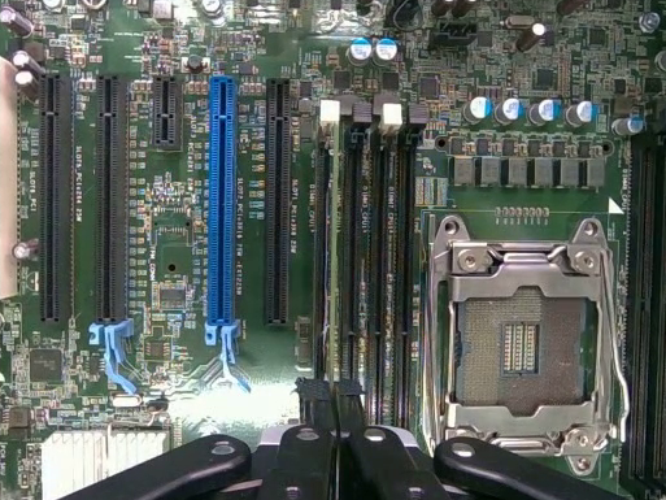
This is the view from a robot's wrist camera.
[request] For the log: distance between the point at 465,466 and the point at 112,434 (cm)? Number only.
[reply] 14.4
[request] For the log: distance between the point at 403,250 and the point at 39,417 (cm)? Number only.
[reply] 15.2
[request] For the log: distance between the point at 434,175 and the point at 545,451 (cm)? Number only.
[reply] 11.6
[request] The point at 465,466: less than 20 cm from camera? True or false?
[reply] True
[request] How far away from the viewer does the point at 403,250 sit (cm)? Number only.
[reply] 19.8
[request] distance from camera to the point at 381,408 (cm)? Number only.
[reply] 20.0
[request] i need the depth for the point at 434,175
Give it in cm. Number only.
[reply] 19.9
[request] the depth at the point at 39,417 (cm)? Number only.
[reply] 18.8
